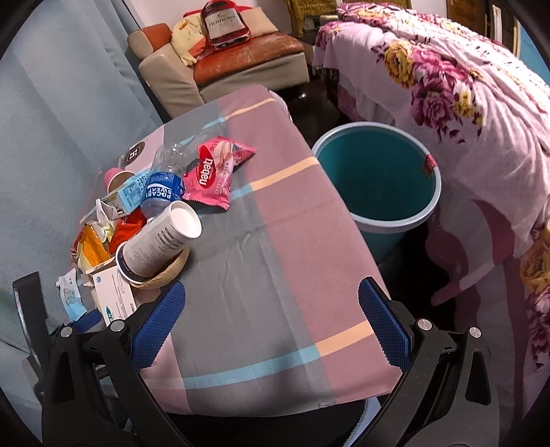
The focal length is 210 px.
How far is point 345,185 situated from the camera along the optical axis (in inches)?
19.43

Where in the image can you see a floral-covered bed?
(446, 85)

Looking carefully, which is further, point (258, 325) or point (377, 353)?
point (258, 325)

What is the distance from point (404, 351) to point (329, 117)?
129.1 cm

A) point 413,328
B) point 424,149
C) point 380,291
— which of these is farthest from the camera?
point 424,149

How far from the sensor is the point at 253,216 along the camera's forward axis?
0.257 metres

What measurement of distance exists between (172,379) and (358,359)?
20.8 cm

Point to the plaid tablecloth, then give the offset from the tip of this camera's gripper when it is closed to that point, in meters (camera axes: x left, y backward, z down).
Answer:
(275,257), offset (-0.003, -0.096, 0.001)

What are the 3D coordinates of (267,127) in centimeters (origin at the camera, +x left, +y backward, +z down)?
(0.8, -33.7, -16.2)

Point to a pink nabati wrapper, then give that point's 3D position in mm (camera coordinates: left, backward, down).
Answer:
(217, 171), at (73, -272, -68)

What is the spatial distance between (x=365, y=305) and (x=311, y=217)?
14.7cm

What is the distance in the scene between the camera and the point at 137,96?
78.9 cm

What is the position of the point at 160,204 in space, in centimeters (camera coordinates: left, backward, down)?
(14.3, -24.5, -2.3)

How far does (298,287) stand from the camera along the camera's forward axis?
0.203 m

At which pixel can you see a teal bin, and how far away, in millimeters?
(374, 178), 450 millimeters

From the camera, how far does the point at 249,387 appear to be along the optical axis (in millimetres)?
162

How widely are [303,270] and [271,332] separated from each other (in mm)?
71

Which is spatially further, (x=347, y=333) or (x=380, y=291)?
(x=347, y=333)

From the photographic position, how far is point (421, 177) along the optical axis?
0.321 meters

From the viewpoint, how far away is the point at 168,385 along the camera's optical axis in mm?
175

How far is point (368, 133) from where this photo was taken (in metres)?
0.368

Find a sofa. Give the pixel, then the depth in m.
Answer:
(240, 58), 0.908 m
